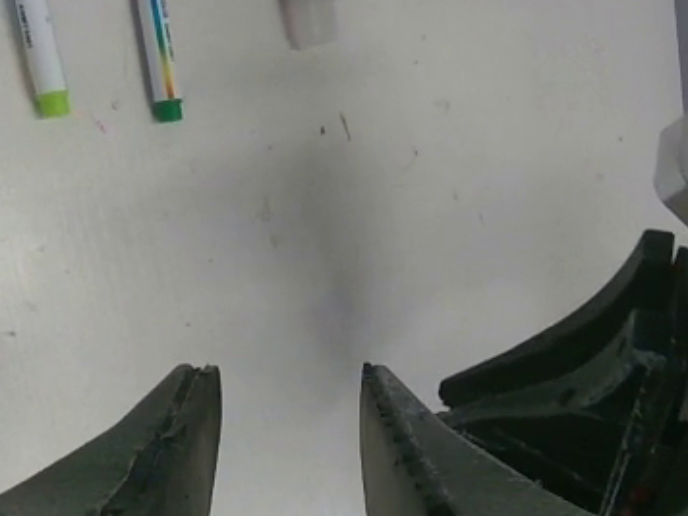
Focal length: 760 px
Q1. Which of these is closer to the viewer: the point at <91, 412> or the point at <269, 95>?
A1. point at <91, 412>

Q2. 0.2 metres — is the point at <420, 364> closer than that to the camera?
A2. nope

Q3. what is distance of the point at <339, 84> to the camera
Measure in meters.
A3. 0.36

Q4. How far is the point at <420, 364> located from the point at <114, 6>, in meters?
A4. 0.24

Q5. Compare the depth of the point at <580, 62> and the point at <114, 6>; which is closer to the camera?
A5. point at <114, 6>

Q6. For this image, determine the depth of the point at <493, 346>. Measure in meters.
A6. 0.46

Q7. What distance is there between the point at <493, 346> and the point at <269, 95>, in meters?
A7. 0.22

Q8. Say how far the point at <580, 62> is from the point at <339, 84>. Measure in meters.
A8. 0.27

